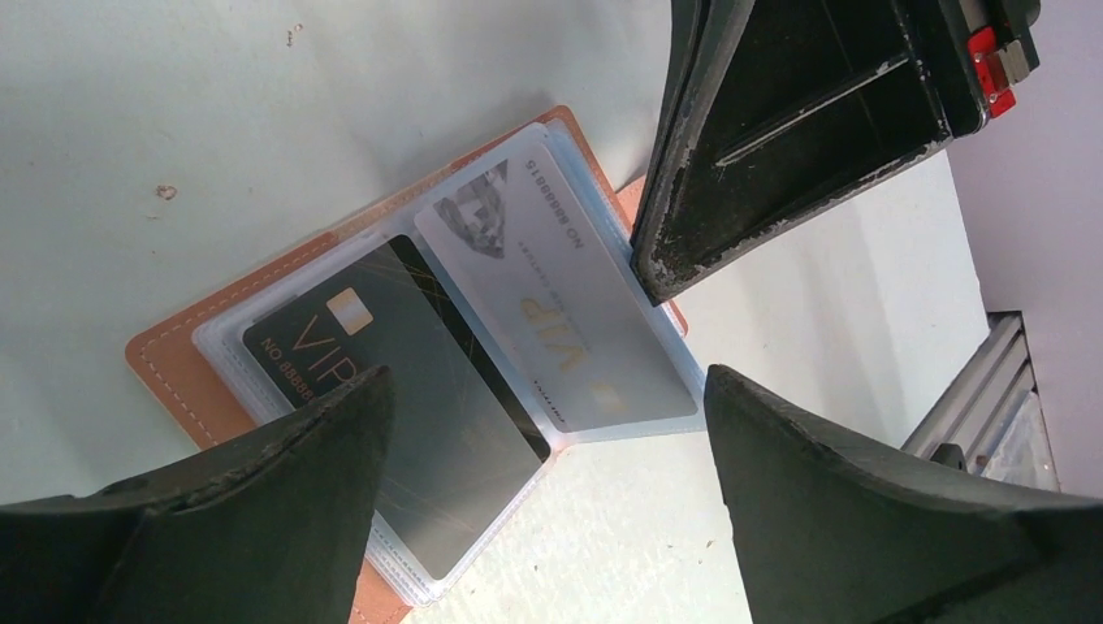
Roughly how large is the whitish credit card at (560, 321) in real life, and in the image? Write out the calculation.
True size ~ 8.4 cm
Edge pixels: (471, 169), (621, 423)
Apparent size = sqrt((621 - 471)**2 + (423 - 169)**2) = 295 px
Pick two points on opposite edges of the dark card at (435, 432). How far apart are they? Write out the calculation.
True size ~ 8.4 cm
Edge pixels: (320, 283), (498, 514)
Apparent size = sqrt((498 - 320)**2 + (514 - 283)**2) = 292 px
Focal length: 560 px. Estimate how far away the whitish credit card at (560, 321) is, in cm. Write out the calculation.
Distance = focal length * true size / apparent size = 560 * 8.4 / 295 = 15.9 cm
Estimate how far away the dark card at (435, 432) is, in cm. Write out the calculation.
Distance = focal length * true size / apparent size = 560 * 8.4 / 292 = 16.1 cm
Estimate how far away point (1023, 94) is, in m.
0.46
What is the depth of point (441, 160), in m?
0.18
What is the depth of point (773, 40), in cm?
13.4
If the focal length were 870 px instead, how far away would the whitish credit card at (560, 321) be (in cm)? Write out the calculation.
Distance = focal length * true size / apparent size = 870 * 8.4 / 295 = 24.8 cm
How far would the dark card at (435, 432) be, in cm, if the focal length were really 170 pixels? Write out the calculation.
Distance = focal length * true size / apparent size = 170 * 8.4 / 292 = 4.9 cm
